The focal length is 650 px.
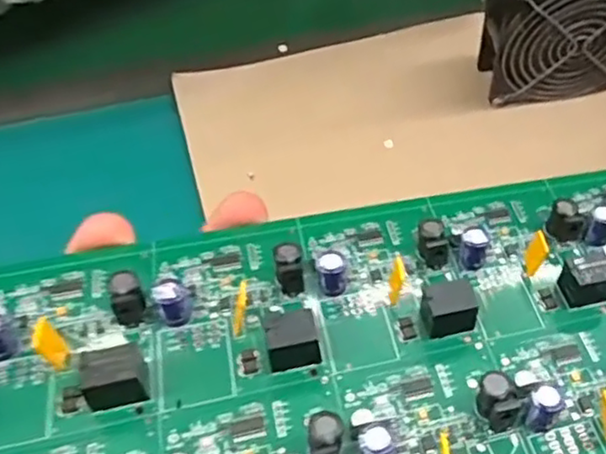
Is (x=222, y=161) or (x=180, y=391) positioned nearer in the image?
(x=180, y=391)

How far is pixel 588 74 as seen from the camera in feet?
1.527

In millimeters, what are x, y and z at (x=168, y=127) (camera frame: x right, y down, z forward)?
(-94, -73, 509)

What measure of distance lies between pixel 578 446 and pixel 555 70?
0.352 m

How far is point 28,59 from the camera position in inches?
28.90

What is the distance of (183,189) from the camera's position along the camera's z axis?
0.480 meters

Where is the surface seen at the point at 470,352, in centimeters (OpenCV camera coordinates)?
(5.4, 4.0, 20.0)

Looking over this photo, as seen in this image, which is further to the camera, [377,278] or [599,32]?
[599,32]

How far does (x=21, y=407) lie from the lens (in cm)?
20.2

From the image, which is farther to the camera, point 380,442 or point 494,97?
point 494,97

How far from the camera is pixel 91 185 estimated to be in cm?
49.5

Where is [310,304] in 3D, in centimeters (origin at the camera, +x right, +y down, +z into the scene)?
(0.3, 2.6, 21.7)

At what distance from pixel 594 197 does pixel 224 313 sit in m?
0.147

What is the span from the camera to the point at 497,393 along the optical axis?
0.174 metres

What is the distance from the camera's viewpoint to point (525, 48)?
0.437 m

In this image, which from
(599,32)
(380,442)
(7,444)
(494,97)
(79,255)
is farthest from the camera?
(494,97)

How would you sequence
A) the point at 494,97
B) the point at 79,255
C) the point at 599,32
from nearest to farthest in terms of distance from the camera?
the point at 79,255, the point at 599,32, the point at 494,97

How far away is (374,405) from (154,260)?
3.66 inches

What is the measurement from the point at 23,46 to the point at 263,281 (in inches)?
23.18

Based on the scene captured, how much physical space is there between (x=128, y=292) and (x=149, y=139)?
1.029 feet

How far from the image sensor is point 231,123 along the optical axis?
1.633 ft

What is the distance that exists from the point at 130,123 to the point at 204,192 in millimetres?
89

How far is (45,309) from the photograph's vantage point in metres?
0.225
